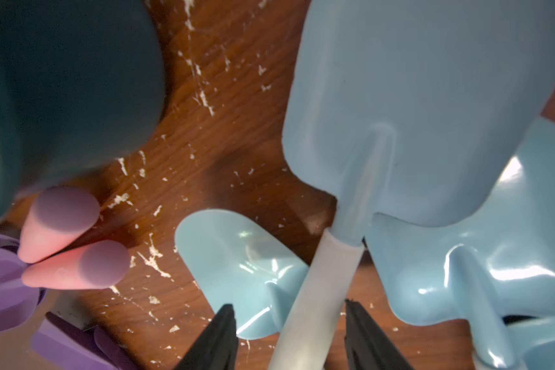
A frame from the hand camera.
The fingertips would draw level with the turquoise shovel at (398, 99) after a forward move of 1.8 centimetres.
Looking through the wrist camera, the vertical separation between the gripper's forward line and the turquoise shovel at (398, 99) is 8.1 centimetres up.
To line the gripper up with the turquoise shovel at (398, 99), it needs to move 3.7 centimetres right.
